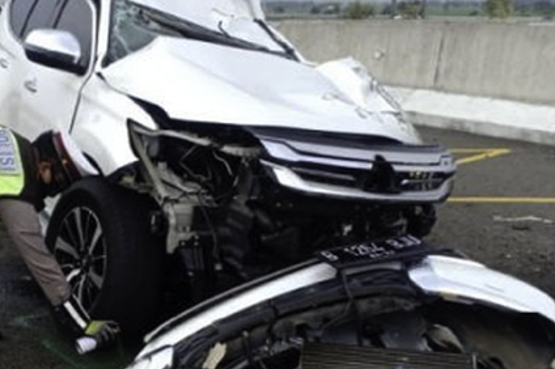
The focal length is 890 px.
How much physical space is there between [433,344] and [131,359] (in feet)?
4.68

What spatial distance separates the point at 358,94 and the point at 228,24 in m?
1.28

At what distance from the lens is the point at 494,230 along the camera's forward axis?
681 cm

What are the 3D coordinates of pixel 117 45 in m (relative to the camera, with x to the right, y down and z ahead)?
(-0.92, -0.80, 5.06)

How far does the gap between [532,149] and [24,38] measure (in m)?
6.27

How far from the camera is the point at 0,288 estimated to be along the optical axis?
530cm

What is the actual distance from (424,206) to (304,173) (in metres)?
0.74

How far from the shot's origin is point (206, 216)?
4132 mm

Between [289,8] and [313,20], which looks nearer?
[313,20]

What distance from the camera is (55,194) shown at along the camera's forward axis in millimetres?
3753

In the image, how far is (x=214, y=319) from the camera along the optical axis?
3.61 metres

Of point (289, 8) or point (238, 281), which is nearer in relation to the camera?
point (238, 281)

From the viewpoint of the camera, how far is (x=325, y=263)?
3.71m

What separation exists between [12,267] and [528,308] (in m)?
3.38

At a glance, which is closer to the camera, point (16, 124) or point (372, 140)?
point (372, 140)

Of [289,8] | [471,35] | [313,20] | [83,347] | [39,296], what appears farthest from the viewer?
[289,8]

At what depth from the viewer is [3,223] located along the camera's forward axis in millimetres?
3544

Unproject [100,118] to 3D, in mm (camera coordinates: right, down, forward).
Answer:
(-910, -340, 4524)

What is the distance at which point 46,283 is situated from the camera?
3543 mm

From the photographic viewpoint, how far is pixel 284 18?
17.8 meters

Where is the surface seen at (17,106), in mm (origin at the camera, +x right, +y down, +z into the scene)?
(-1704, -514, 5747)

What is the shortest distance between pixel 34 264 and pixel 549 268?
3.62m

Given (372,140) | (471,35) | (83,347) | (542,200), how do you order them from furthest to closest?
(471,35)
(542,200)
(372,140)
(83,347)
